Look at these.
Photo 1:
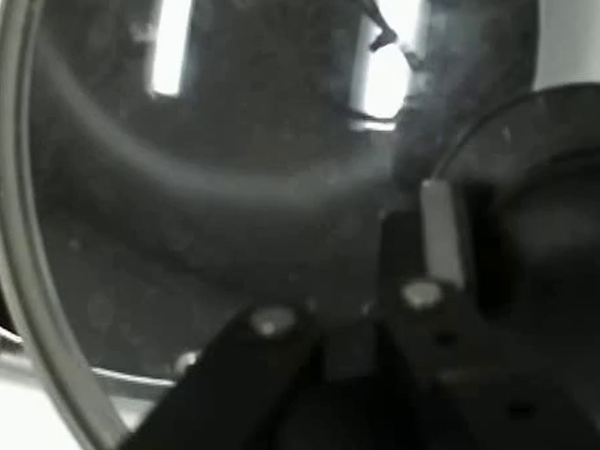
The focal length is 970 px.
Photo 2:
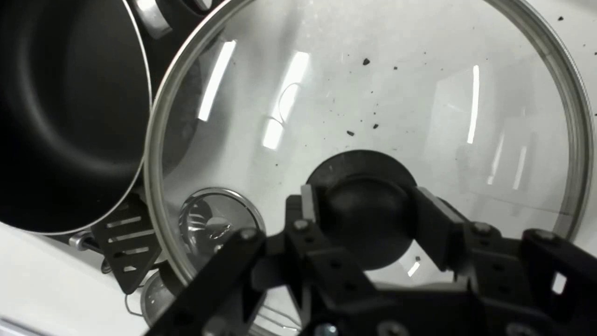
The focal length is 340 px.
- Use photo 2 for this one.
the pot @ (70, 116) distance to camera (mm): 368
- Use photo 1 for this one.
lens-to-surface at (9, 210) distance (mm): 218
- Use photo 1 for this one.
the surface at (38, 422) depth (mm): 520
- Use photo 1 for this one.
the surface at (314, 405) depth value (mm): 115
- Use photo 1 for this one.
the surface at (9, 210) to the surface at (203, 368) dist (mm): 118
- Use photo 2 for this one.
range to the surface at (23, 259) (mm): 461
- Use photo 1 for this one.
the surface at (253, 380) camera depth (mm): 110
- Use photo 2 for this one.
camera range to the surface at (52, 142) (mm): 372
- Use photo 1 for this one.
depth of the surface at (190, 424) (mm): 103
